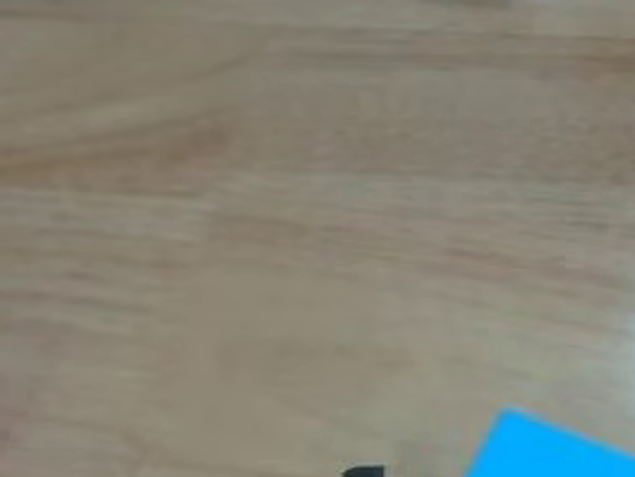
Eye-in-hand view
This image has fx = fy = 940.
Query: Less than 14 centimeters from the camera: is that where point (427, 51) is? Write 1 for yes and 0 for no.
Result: 0
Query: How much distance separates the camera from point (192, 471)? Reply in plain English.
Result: 20.4 centimeters from the camera.
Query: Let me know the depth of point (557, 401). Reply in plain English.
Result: It's about 19.7 centimeters away.
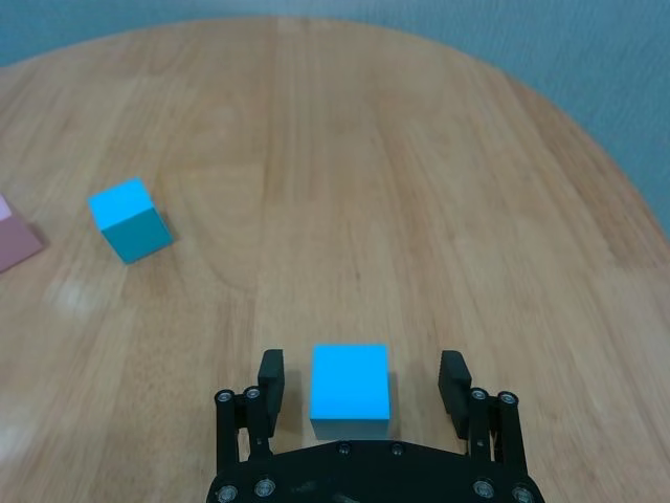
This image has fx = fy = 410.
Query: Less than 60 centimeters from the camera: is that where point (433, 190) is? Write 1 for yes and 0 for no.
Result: 1
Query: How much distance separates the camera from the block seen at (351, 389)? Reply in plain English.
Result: 15.2 centimeters from the camera.
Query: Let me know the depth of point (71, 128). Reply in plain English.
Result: It's about 32.1 centimeters away.
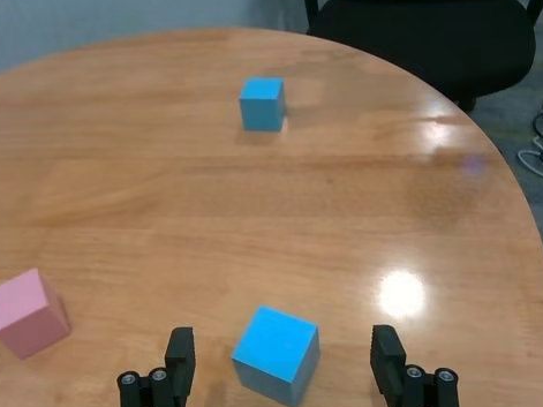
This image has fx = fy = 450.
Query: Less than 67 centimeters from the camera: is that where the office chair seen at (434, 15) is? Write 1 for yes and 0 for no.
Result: 0
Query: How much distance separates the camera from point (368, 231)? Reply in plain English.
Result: 27.8 centimeters from the camera.
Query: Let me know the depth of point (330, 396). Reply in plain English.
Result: It's about 20.9 centimeters away.
